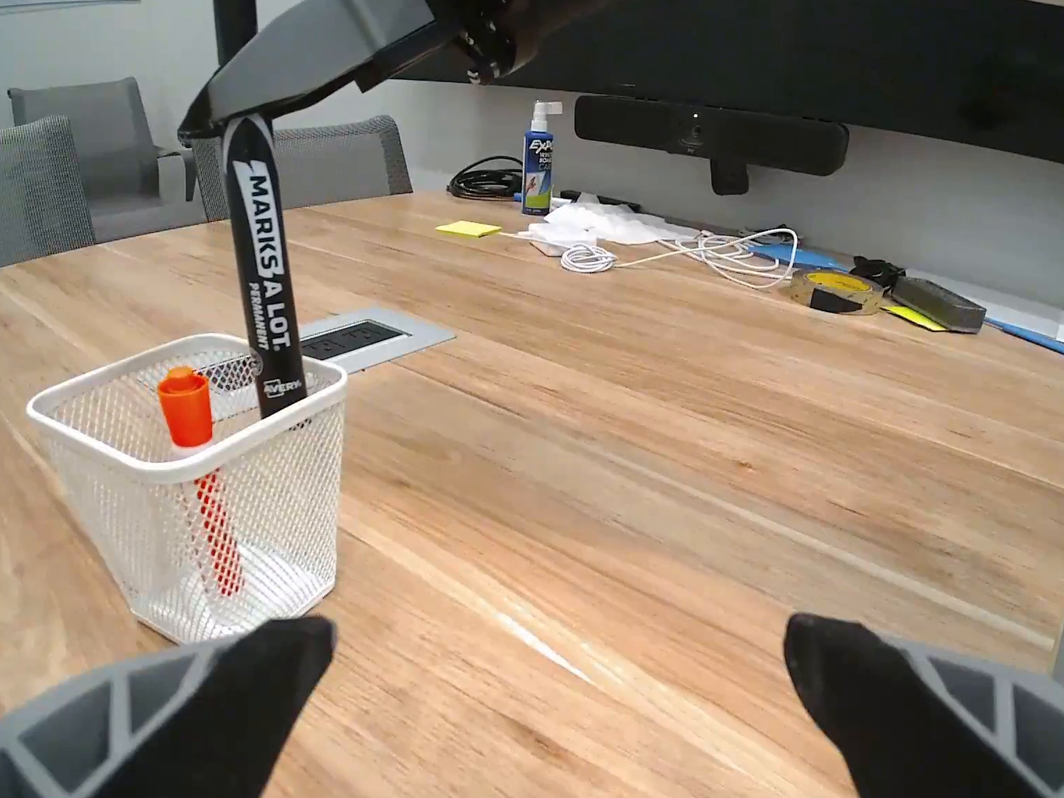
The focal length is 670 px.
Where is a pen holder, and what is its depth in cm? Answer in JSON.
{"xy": [158, 507], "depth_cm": 21.3}
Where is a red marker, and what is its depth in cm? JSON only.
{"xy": [183, 391], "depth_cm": 23.8}
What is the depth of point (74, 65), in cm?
197.3
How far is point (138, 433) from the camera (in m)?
0.281
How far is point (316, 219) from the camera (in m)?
1.044
